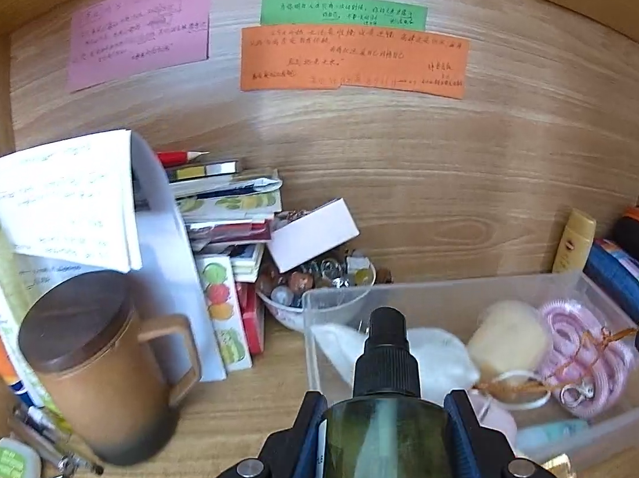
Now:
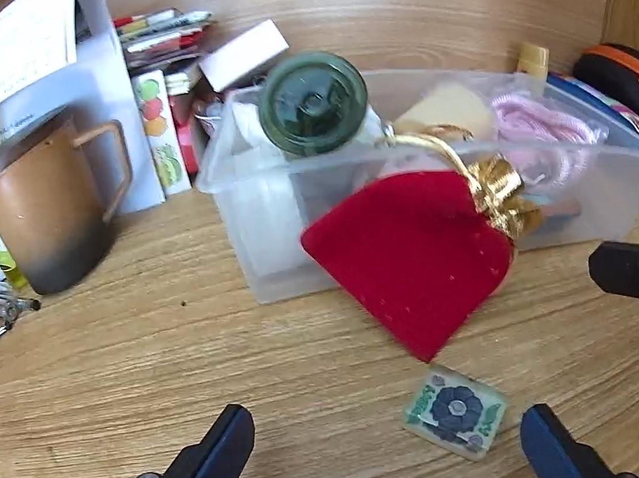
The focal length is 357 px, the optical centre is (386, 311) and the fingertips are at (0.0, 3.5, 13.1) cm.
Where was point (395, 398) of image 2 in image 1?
out of view
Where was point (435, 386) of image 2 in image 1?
out of view
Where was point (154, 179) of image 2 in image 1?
[216, 359]
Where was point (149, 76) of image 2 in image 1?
[215, 259]
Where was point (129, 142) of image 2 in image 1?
[195, 329]
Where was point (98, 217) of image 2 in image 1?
[165, 403]
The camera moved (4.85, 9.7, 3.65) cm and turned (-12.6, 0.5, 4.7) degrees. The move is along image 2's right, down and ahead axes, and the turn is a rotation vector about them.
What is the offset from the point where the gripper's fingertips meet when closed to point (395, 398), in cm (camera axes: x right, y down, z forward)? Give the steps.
Match in image 1: out of view, so can't triangulate
Depth by eye: about 14.2 cm
Right of the camera = (x - centre x) * depth / focal length = (395 - 386) * 14.2 / 357 = 0.4 cm
Down from the camera = (y - centre y) * depth / focal length = (398 - 311) * 14.2 / 357 = 3.5 cm
From the fingertips = (right, down, depth) - fingertips = (0.4, 3.5, 14.2) - (0.0, 3.5, 13.1) = (0.4, 0.0, 1.1) cm
Would the fingertips close on that exact spot? maybe
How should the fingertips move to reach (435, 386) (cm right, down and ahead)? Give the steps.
Match in image 1: out of view, so can't triangulate
Depth by eye: about 13.3 cm
Right of the camera = (x - centre x) * depth / focal length = (435 - 386) * 13.3 / 357 = 1.8 cm
Down from the camera = (y - centre y) * depth / focal length = (386 - 311) * 13.3 / 357 = 2.8 cm
From the fingertips = (right, down, depth) - fingertips = (1.8, 2.8, 13.3) - (0.0, 3.5, 13.1) = (1.8, -0.7, 0.2) cm
Would the fingertips close on that exact spot? yes
